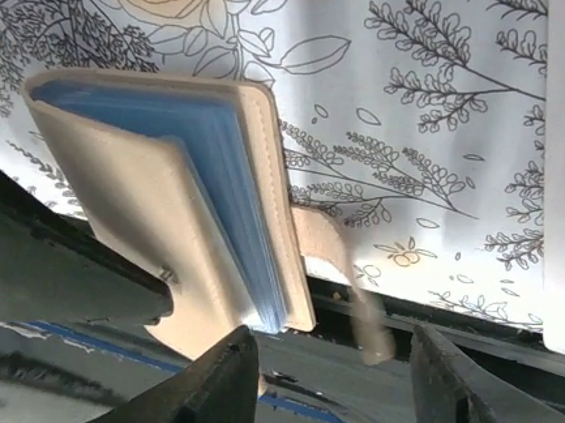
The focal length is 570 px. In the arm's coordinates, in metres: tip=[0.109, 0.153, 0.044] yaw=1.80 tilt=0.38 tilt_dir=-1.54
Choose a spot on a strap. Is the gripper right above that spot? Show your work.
Strap: at (321, 243)
Where the gripper would land: (382, 236)
Error right in the image: about -0.021 m
Error up in the image: about -0.010 m
Image right, in the arm's axes = (cos(yaw), sin(yaw)) = (cos(1.80), sin(1.80)) = (-0.227, 0.974)
Image up, in the arm's axes = (-sin(yaw), cos(yaw)) = (-0.974, -0.227)
Move = error right * image right + error up * image up = -0.021 * (-0.227, 0.974) + (-0.010) * (-0.974, -0.227) = (0.015, -0.018) m
Target = tip + move = (0.109, 0.153) + (0.015, -0.018) = (0.124, 0.135) m
Distance to move = sqrt(0.015^2 + (-0.018)^2) = 0.023 m
Lined up (within 0.02 m)? 0.023 >= 0.02, so no
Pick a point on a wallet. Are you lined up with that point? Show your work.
Wallet: at (163, 141)
Where the gripper would land: (382, 236)
Error right in the image: about -0.062 m
Error up in the image: about 0.031 m
Image right, in the arm's axes = (cos(yaw), sin(yaw)) = (cos(1.80), sin(1.80)) = (-0.227, 0.974)
Image up, in the arm's axes = (-sin(yaw), cos(yaw)) = (-0.974, -0.227)
Move = error right * image right + error up * image up = -0.062 * (-0.227, 0.974) + 0.031 * (-0.974, -0.227) = (-0.016, -0.067) m
Target = tip + move = (0.109, 0.153) + (-0.016, -0.067) = (0.093, 0.086) m
Distance to move = sqrt((-0.016)^2 + (-0.067)^2) = 0.069 m
Lined up (within 0.02 m)? 0.069 >= 0.02, so no
